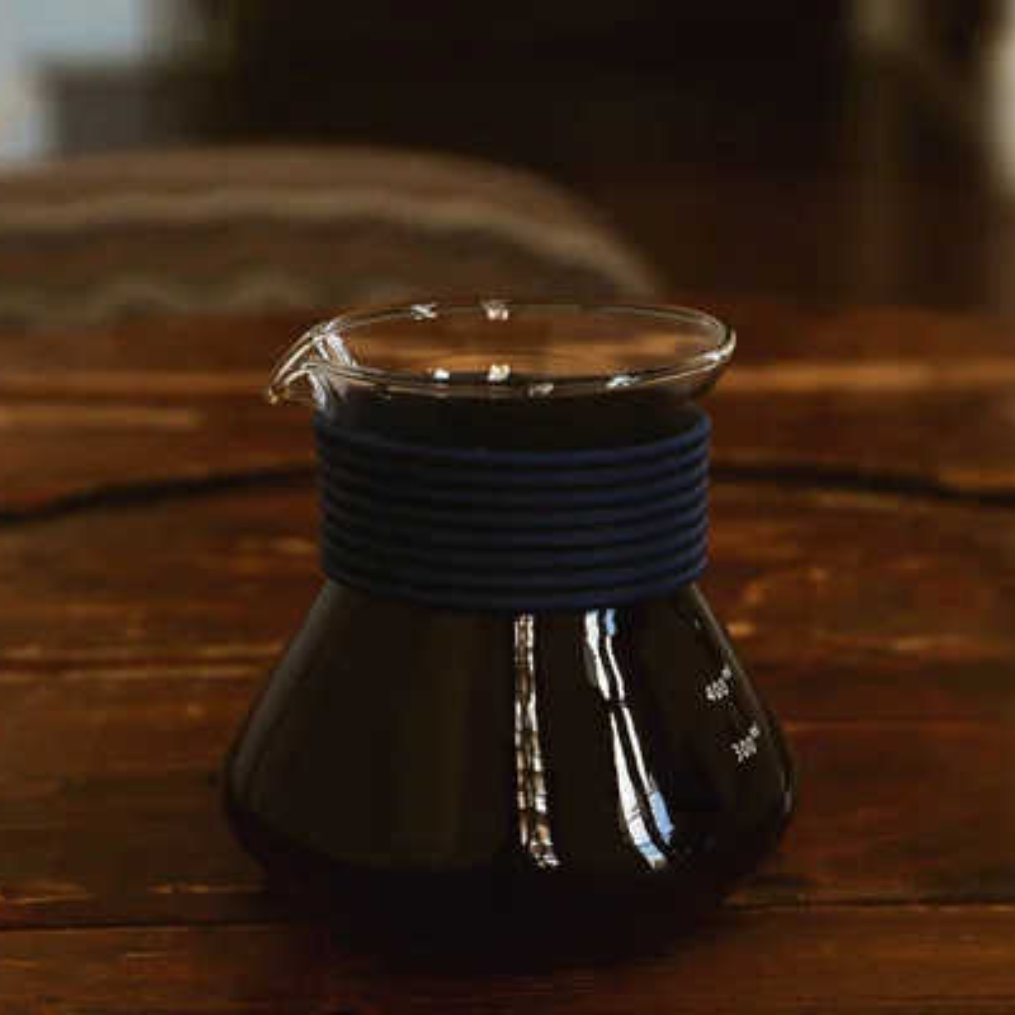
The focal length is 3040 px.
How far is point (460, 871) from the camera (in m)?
0.59
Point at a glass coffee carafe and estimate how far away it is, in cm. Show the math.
Pixel: (508, 640)
Edges: (503, 955), (513, 305)
Size in the image = √((513 − 503)² + (955 − 305)²) = 650 px
True size ≈ 12.9 cm
Depth = focal length × true size ÷ size in the image = 3040 × 12.9 ÷ 650 = 60.3 cm
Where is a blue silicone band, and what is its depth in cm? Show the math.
Pixel: (513, 521)
Edges: (326, 516), (706, 526)
Size in the image = √((706 − 326)² + (526 − 516)²) = 380 px
True size ≈ 7.5 cm
Depth = focal length × true size ÷ size in the image = 3040 × 7.5 ÷ 380 = 60.0 cm
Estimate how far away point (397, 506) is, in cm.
60.3
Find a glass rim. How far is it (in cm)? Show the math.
Pixel: (498, 315)
Edges: (280, 361), (737, 341)
Size in the image = √((737 − 280)² + (361 − 341)²) = 457 px
True size ≈ 9.5 cm
Depth = focal length × true size ÷ size in the image = 3040 × 9.5 ÷ 457 = 63.2 cm
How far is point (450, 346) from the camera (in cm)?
66.3
